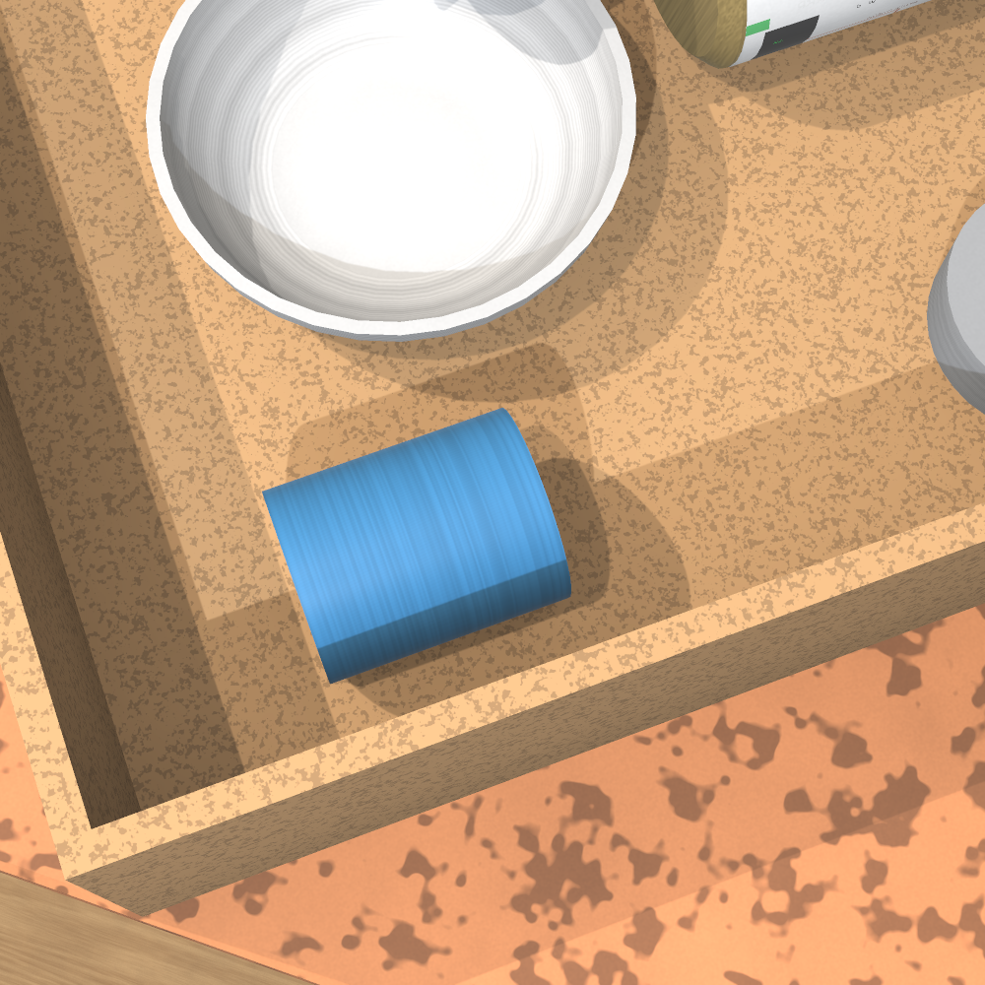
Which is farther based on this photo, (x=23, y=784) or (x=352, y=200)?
(x=352, y=200)

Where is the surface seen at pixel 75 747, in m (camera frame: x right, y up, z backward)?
(-0.074, -0.045, -0.328)

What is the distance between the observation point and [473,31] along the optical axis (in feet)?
1.420

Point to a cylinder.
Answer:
(420, 544)

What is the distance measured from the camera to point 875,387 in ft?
1.364

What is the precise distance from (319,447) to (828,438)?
113 mm

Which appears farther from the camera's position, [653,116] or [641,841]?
[653,116]

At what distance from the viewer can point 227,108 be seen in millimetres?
423

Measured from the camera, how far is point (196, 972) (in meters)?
1.295

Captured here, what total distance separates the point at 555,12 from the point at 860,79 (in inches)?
2.99

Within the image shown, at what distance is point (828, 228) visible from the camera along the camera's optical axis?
427mm

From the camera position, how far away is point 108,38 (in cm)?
44.1

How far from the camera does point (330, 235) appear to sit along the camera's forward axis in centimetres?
42.2

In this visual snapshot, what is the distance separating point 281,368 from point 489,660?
0.267ft

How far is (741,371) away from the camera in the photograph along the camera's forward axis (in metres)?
0.417

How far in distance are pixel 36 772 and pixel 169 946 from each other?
40.59 inches

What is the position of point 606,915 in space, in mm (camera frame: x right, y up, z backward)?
(24, -88, -383)
